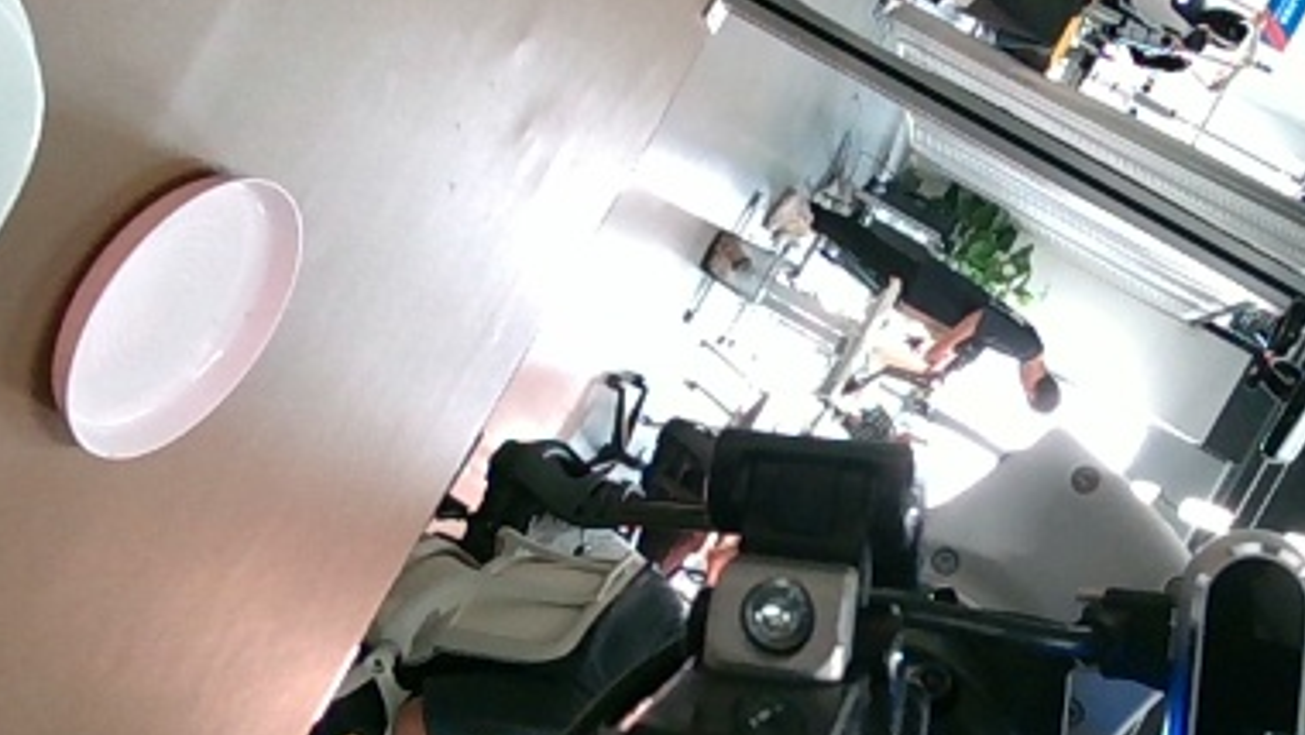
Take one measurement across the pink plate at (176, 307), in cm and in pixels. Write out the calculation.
Actual span ≈ 18.6 cm
Opposite edges: (84, 448), (263, 179)
Apparent span = √((263 - 84)² + (448 - 179)²) = 323 px
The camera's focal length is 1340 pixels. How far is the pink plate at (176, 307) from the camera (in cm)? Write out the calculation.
Distance = focal length · actual span / apparent span = 1340 · 18.6 / 323 = 77.2 cm
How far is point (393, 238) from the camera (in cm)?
102.6
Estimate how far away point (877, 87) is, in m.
1.46
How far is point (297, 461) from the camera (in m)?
1.08
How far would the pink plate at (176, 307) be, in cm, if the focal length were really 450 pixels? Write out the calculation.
Distance = focal length · actual span / apparent span = 450 · 18.6 / 323 = 25.9 cm
